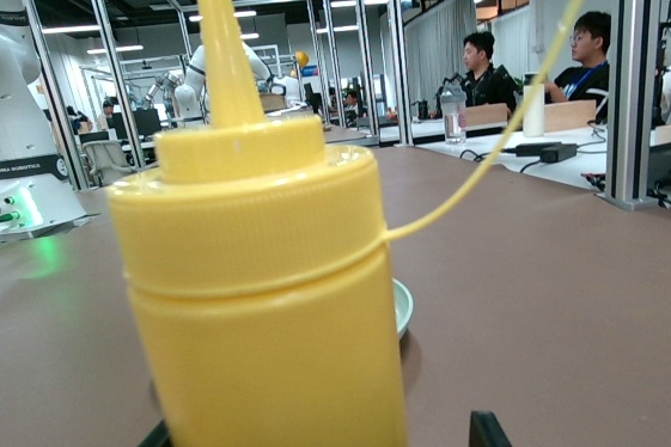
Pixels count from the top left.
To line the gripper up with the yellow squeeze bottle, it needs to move 1.2 centimetres to the left.
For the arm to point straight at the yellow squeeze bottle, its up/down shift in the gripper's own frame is 7.1 centimetres up.
